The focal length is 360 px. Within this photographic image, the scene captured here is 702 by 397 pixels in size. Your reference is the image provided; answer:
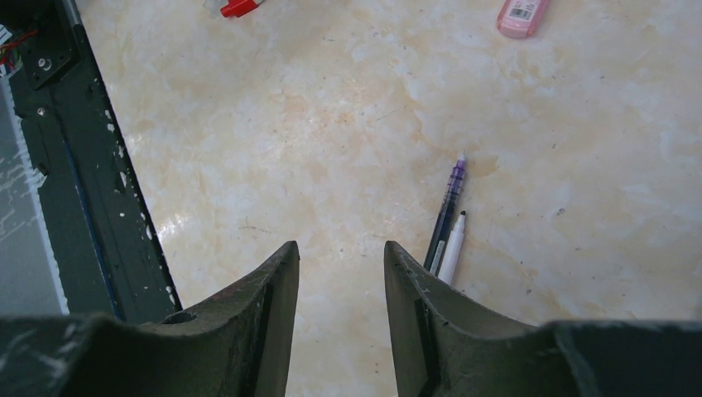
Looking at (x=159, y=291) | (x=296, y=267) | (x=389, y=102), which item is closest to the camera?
(x=296, y=267)

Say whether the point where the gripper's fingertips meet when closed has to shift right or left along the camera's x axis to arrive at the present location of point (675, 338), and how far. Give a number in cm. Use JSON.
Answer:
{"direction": "right", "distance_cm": 3.5}

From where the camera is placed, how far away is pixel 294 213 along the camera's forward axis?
29.3 centimetres

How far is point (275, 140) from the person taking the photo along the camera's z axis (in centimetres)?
30.7

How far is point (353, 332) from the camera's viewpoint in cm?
26.6

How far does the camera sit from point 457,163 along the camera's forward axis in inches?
9.95

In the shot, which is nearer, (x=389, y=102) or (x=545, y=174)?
(x=545, y=174)

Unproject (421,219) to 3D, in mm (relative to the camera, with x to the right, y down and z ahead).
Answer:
(51, 14, 261)

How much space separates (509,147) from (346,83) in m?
0.136

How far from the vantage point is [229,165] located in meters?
0.318

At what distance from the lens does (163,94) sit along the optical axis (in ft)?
1.160

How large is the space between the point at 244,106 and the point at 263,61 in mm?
44

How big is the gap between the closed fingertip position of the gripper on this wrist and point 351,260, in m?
0.127

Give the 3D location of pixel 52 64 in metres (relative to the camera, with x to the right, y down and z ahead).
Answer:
(-0.335, -0.153, 0.396)

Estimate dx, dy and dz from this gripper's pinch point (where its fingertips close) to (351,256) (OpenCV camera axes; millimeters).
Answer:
(4, 22, 125)

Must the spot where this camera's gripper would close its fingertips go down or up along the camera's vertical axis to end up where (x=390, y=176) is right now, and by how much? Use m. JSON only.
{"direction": "up", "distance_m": 0.039}

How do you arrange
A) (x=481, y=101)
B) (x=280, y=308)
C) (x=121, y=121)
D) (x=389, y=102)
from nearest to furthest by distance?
(x=280, y=308), (x=481, y=101), (x=389, y=102), (x=121, y=121)

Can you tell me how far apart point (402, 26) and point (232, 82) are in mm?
160

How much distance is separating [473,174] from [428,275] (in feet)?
0.537

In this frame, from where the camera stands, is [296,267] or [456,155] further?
[456,155]

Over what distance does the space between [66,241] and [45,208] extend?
49 millimetres

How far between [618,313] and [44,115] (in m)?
0.564

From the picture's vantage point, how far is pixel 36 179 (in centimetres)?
38.6

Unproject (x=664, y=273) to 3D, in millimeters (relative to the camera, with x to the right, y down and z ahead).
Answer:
(188, 43, 212)

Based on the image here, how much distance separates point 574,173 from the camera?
0.233 metres

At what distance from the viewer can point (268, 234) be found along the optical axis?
11.74 inches

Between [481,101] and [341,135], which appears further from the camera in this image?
[341,135]
